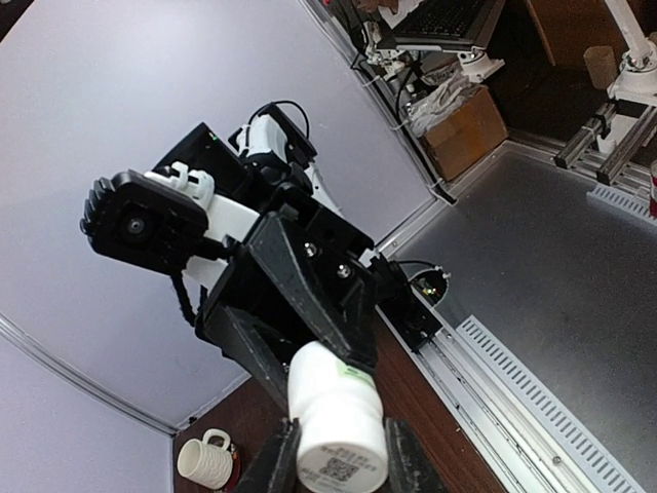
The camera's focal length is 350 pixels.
Can you tell how far the spot at (336, 104) is from the camera, in centimetres? Tell me briefly. Answer: Close to 64.8 centimetres.
I'm trying to figure out if the spot at (268, 33) or the spot at (517, 361) is closer to the camera. Which? Tell me briefly. Answer: Going with the spot at (517, 361).
Camera distance of the spot at (68, 453), in centimetres? Tell me briefly. Answer: I'd estimate 54.4 centimetres.
Between the spot at (579, 242) and the spot at (268, 431), what's closest to the camera? Tell me briefly. Answer: Closer: the spot at (579, 242)
